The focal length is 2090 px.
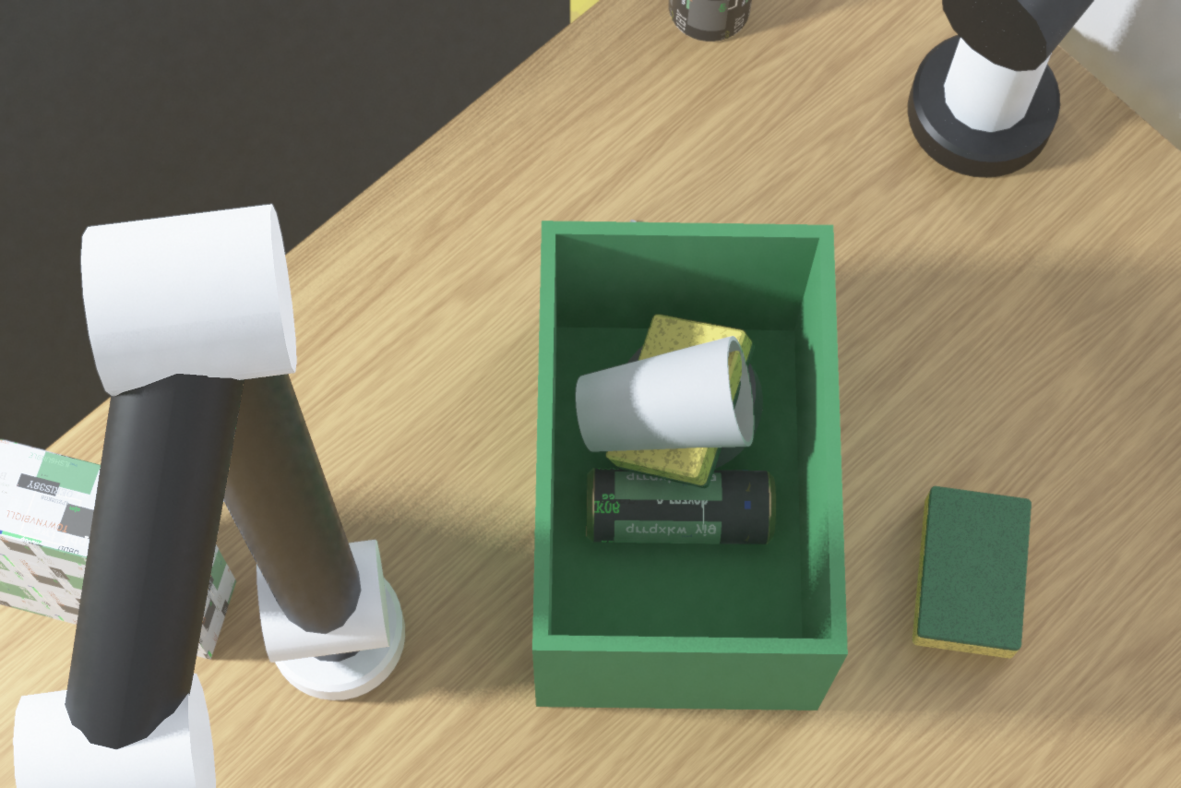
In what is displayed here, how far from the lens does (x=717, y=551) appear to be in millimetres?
1521

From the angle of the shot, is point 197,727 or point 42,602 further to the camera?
point 42,602

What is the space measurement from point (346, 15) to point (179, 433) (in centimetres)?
123.2

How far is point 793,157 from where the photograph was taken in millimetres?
1638

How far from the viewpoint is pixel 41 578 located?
1.378 m

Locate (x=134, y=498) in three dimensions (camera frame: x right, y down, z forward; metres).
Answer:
(-0.198, 0.046, 0.909)

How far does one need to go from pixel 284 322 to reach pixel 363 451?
2.178 ft

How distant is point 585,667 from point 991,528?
332mm

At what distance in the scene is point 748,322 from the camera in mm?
1569

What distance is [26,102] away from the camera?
1.768 m

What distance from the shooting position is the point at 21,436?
2.221 m

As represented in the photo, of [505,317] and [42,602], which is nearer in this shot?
[42,602]

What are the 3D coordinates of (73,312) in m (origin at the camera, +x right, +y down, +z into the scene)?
(-0.520, -0.082, 2.102)

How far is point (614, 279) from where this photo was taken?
1.496 m

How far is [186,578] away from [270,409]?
0.100m

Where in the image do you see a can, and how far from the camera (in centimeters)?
[681, 508], 147.9 centimeters

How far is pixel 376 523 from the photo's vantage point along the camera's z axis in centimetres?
152.9
